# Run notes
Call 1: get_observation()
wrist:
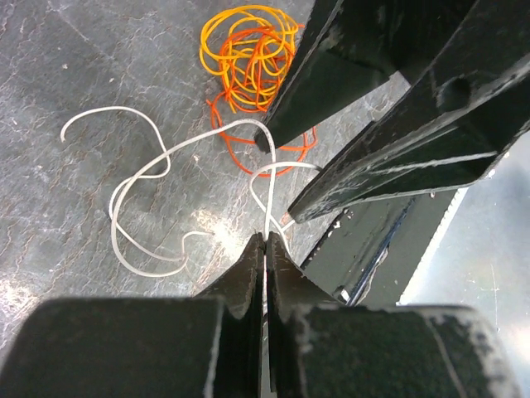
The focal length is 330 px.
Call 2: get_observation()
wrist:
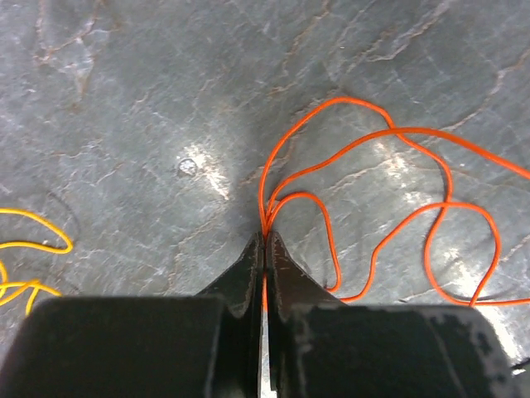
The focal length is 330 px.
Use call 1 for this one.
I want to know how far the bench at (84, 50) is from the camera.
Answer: 20.2 centimetres
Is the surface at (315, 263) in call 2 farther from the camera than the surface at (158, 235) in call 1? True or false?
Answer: false
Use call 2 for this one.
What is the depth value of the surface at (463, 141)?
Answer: 13.3 centimetres
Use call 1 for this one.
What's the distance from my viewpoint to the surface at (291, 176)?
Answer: 27.6 centimetres
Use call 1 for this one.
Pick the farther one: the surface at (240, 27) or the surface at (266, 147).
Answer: the surface at (240, 27)
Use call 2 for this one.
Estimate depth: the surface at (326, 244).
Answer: 15.1 centimetres
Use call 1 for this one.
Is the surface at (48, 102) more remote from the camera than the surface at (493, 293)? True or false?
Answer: false
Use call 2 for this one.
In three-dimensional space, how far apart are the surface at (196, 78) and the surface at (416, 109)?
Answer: 8.9 centimetres
